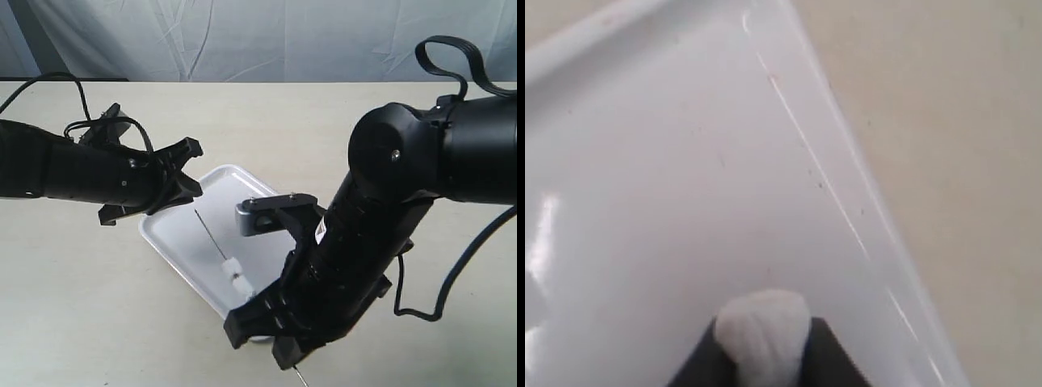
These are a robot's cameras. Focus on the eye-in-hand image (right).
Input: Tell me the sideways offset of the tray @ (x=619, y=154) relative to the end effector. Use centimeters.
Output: Close to 4.5cm left.
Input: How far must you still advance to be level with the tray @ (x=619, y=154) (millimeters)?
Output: Close to 73mm.
